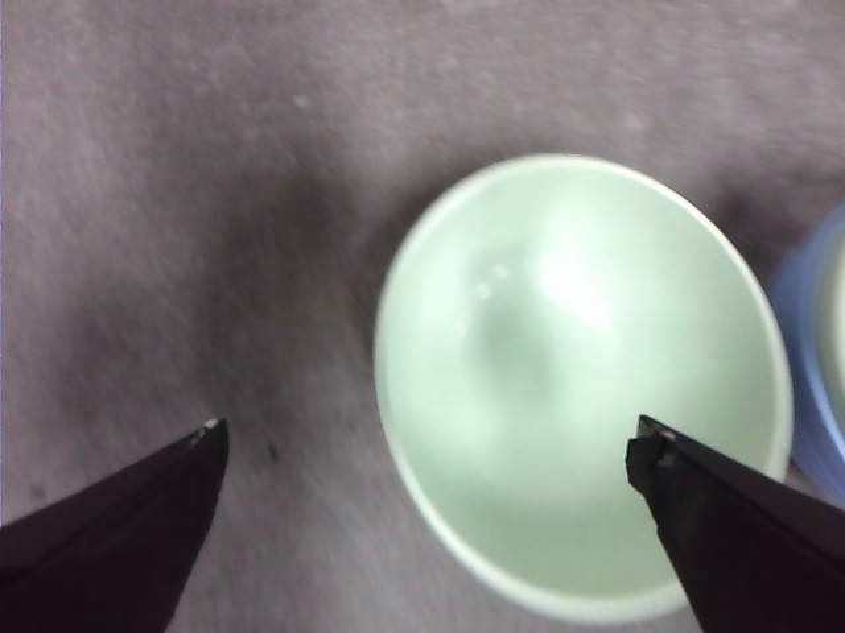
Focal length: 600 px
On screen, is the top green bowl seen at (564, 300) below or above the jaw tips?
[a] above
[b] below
[a]
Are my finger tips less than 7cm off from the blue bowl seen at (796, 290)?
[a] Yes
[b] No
[b]
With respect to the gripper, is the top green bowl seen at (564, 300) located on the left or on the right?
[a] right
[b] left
[a]
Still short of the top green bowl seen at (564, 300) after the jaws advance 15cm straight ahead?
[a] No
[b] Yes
[a]
